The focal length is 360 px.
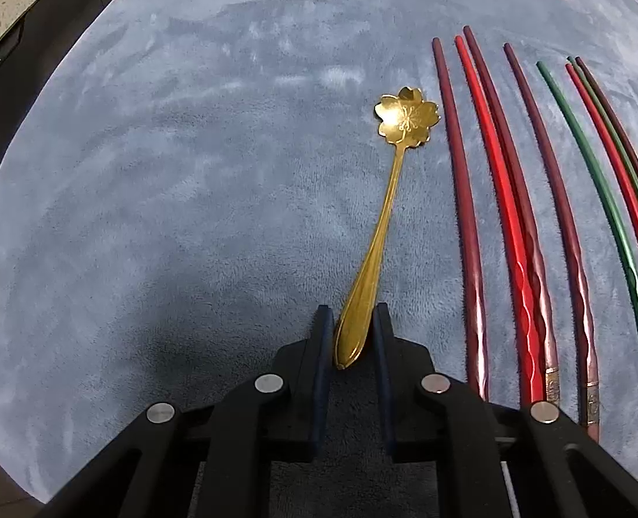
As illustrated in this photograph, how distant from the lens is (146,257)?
0.423ft

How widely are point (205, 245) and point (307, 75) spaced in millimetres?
95

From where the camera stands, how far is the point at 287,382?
0.081 m

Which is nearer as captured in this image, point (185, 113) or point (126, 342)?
point (126, 342)

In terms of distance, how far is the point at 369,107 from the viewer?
6.03 inches

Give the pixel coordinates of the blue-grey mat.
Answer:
(175, 135)

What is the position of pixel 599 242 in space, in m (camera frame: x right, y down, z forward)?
(0.137, -0.004, 0.137)

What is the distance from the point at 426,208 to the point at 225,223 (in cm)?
8.0

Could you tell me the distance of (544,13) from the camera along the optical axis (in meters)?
0.198

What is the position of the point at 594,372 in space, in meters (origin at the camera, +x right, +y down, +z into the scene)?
(0.116, 0.054, 0.115)

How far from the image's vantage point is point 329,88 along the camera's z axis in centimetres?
15.6

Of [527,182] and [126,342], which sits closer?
[126,342]

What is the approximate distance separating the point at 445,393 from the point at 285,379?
1.51 inches

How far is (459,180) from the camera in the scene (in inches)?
5.52

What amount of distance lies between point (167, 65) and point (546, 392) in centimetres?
23.8

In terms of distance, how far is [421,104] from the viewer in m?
0.145

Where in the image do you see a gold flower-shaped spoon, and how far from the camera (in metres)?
(391, 199), 0.139 metres

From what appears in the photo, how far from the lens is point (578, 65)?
17.8 centimetres

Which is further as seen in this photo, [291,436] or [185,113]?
[185,113]
